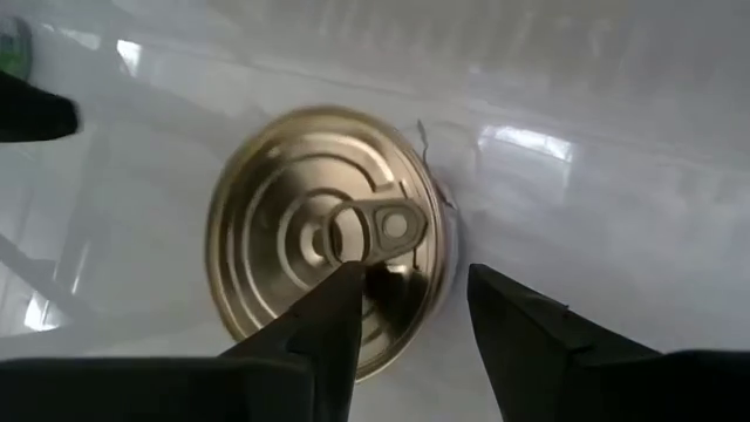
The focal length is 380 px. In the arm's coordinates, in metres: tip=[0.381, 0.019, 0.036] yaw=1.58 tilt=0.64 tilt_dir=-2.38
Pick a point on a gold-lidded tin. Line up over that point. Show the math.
Gold-lidded tin: pixel (326, 158)
Spot straight below the gripper: (417, 275)
Error right in the picture: about -0.031 m
Error up in the picture: about 0.038 m
Picture right, in the arm's axes = (cos(yaw), sin(yaw)) = (cos(1.58), sin(1.58)) = (-0.009, 1.000)
Picture up, in the arm's axes = (-sin(yaw), cos(yaw)) = (-1.000, -0.009)
Move = error right * picture right + error up * picture up = -0.031 * (-0.009, 1.000) + 0.038 * (-1.000, -0.009) = (-0.038, -0.031) m
Goal = tip + move = (0.381, 0.019) + (-0.038, -0.031) = (0.343, -0.012) m
Length of the move = sqrt((-0.038)^2 + (-0.031)^2) = 0.049 m
Lined up to begin with (within 0.02 m)? 0.049 >= 0.02, so no
